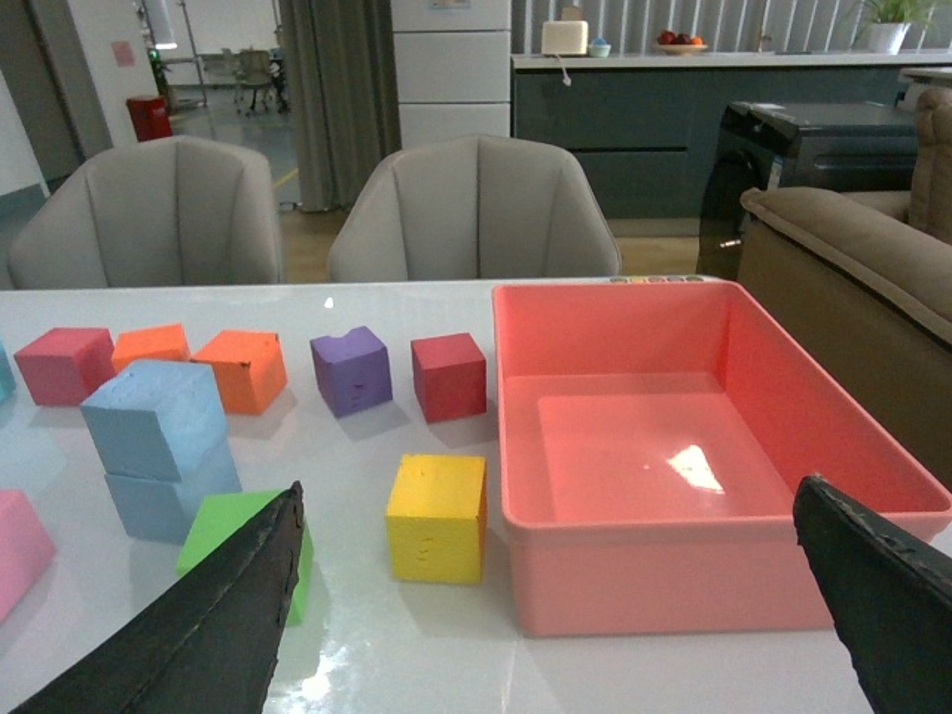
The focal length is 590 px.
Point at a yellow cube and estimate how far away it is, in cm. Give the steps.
Pixel: (438, 497)
Edges: (436, 455), (436, 580)
Apparent size = 580 − 455 = 125 px
Actual size ≈ 8.4 cm
Depth = focal length × actual size / apparent size = 590 × 8.4 / 125 = 39.6 cm
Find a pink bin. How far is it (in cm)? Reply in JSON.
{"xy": [665, 417], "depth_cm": 56.4}
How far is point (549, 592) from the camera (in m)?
0.339
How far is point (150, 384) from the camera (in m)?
0.398
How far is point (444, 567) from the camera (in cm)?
39.5
